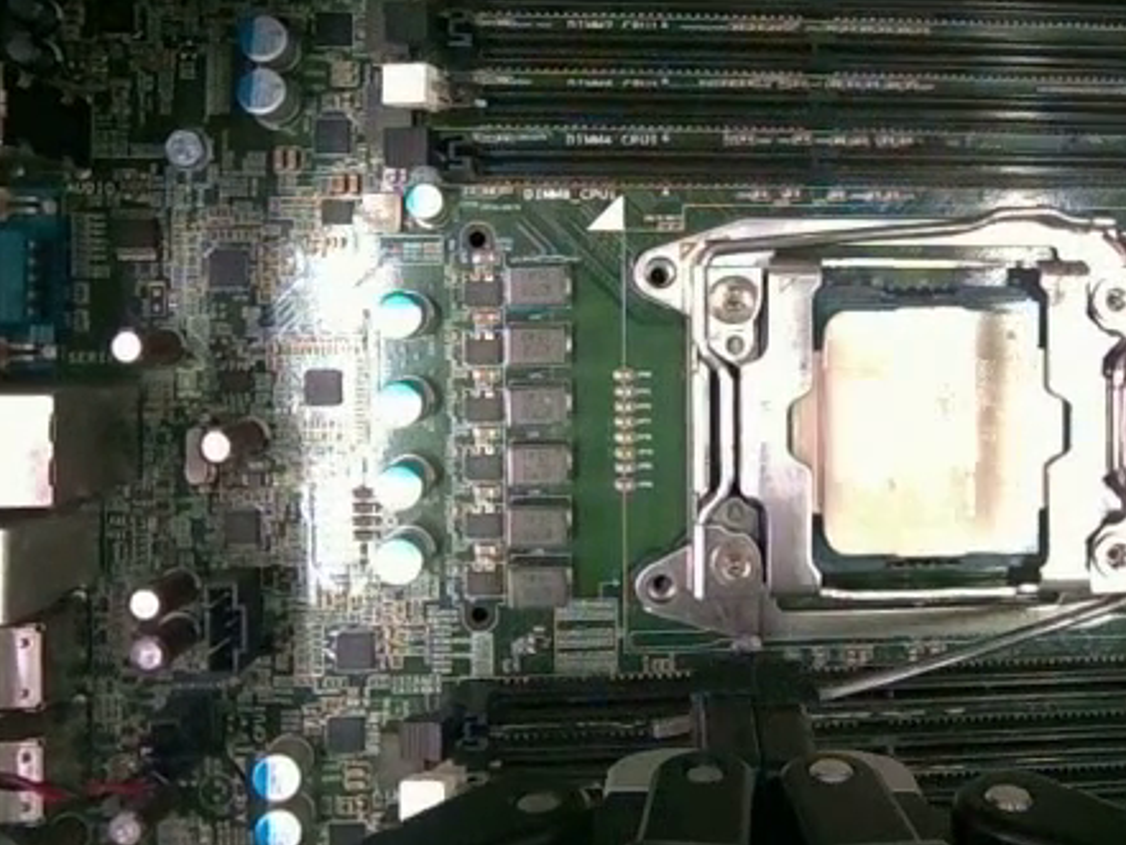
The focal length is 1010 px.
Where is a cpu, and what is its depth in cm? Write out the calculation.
Location: (943, 427)
Edge pixels: (923, 305), (938, 558)
Size in pixels = sqrt((938 - 923)^2 + (558 - 305)^2) = 253 px
Actual size ≈ 4.5 cm
Depth = focal length * actual size / size in pixels = 1010 * 4.5 / 253 = 18.0 cm
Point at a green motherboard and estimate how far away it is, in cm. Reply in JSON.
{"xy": [565, 98], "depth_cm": 17.9}
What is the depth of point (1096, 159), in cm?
18.7
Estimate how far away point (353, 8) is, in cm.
18.0
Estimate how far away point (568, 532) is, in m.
0.179
